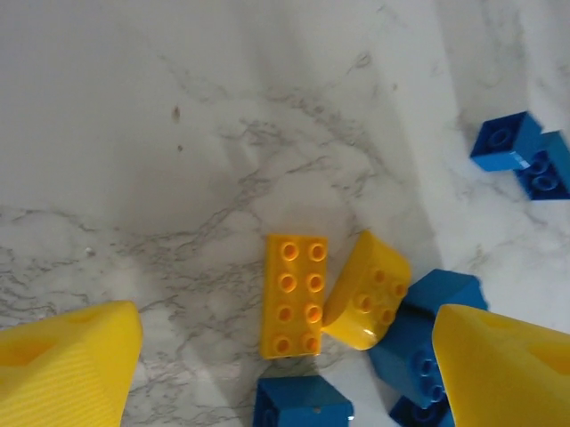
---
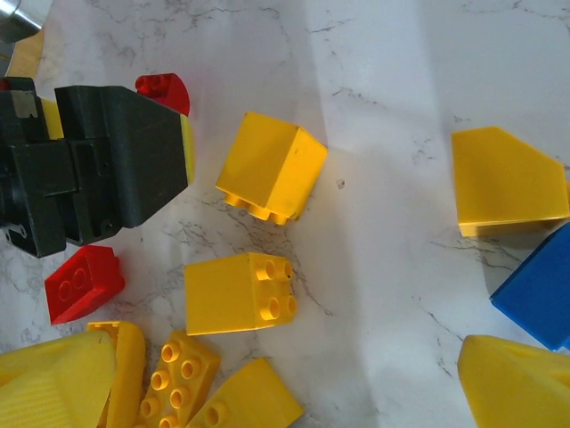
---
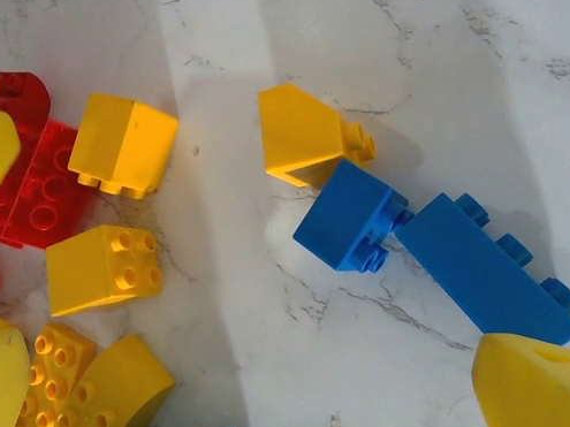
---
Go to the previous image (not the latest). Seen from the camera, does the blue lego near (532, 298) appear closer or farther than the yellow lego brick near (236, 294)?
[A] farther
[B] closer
B

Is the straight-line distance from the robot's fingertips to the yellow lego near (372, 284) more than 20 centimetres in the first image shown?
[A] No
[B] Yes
A

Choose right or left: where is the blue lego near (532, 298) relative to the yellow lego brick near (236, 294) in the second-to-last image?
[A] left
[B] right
B

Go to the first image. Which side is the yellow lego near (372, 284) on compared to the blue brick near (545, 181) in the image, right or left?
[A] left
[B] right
A

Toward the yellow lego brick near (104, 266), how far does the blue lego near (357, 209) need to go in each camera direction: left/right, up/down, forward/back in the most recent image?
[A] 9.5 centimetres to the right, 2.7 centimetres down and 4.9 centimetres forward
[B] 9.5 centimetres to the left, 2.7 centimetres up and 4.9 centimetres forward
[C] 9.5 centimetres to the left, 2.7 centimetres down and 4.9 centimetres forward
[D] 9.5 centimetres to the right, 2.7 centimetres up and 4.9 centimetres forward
C

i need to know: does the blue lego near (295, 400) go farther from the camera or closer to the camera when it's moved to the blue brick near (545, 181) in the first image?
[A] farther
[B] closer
A

